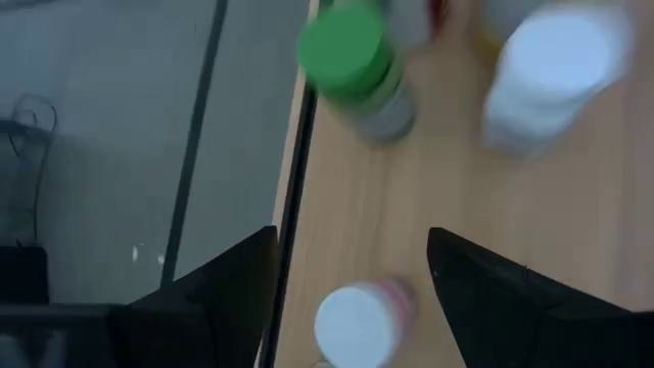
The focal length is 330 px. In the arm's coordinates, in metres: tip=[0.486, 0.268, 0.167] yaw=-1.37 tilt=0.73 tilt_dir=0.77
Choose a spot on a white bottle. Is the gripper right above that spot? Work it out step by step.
White bottle: at (558, 61)
Spot straight below the gripper: (425, 258)
Offset right in the image ~ 0.070 m
Offset up in the image ~ 0.069 m
Image right, in the arm's axes = (cos(yaw), sin(yaw)) = (cos(-1.37), sin(-1.37)) = (0.199, -0.980)
Image up, in the arm's axes = (-sin(yaw), cos(yaw)) = (0.980, 0.199)
Move = offset right * image right + offset up * image up = 0.070 * (0.199, -0.980) + 0.069 * (0.980, 0.199) = (0.082, -0.055) m
Target = tip + move = (0.486, 0.268) + (0.082, -0.055) = (0.568, 0.213) m
Length of the move = sqrt(0.082**2 + (-0.055)**2) = 0.099 m
Lined up (within 0.02 m)? 0.099 >= 0.02, so no
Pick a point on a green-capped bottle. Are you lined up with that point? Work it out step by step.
Green-capped bottle: at (352, 51)
Spot straight below the gripper: (425, 258)
Offset right in the image ~ -0.008 m
Offset up in the image ~ 0.086 m
Image right, in the arm's axes = (cos(yaw), sin(yaw)) = (cos(-1.37), sin(-1.37)) = (0.199, -0.980)
Image up, in the arm's axes = (-sin(yaw), cos(yaw)) = (0.980, 0.199)
Move = offset right * image right + offset up * image up = -0.008 * (0.199, -0.980) + 0.086 * (0.980, 0.199) = (0.083, 0.025) m
Target = tip + move = (0.486, 0.268) + (0.083, 0.025) = (0.569, 0.293) m
Length of the move = sqrt(0.083**2 + 0.025**2) = 0.087 m
Lined up (within 0.02 m)? 0.087 >= 0.02, so no
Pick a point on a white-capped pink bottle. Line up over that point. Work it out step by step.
White-capped pink bottle: at (356, 322)
Spot straight below the gripper: (425, 258)
Offset right in the image ~ -0.020 m
Offset up in the image ~ -0.031 m
Image right, in the arm's axes = (cos(yaw), sin(yaw)) = (cos(-1.37), sin(-1.37)) = (0.199, -0.980)
Image up, in the arm's axes = (-sin(yaw), cos(yaw)) = (0.980, 0.199)
Move = offset right * image right + offset up * image up = -0.020 * (0.199, -0.980) + (-0.031) * (0.980, 0.199) = (-0.034, 0.013) m
Target = tip + move = (0.486, 0.268) + (-0.034, 0.013) = (0.452, 0.281) m
Length of the move = sqrt((-0.034)**2 + 0.013**2) = 0.036 m
Already lined up (within 0.02 m)? 0.036 >= 0.02, so no
